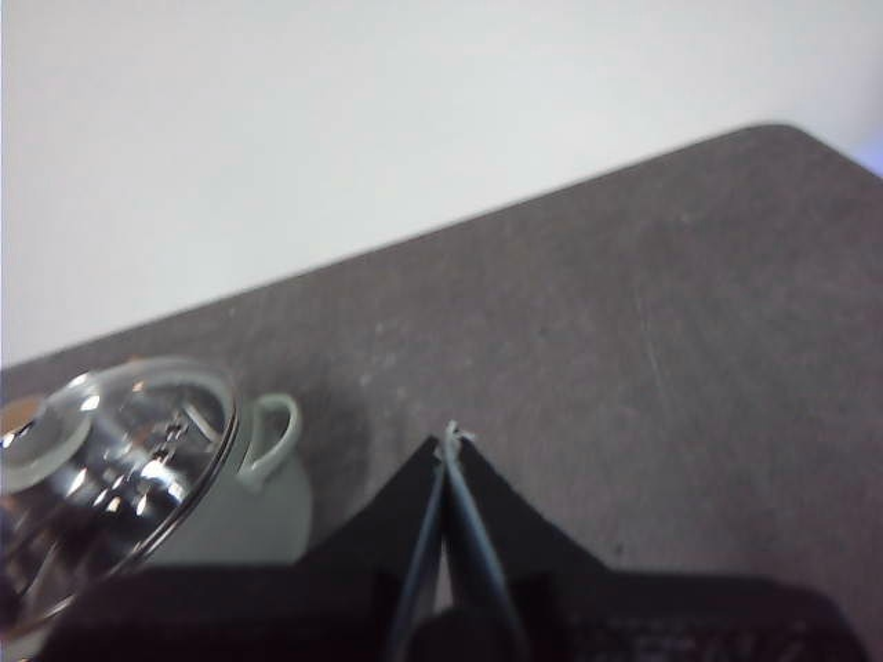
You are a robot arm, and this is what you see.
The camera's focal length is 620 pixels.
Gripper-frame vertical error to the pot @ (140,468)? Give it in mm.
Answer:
In the tool frame, the vertical correction needed to align with the pot @ (140,468) is 202 mm down.
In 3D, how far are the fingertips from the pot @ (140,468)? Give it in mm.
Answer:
Measured from the fingertips, the pot is 439 mm away.
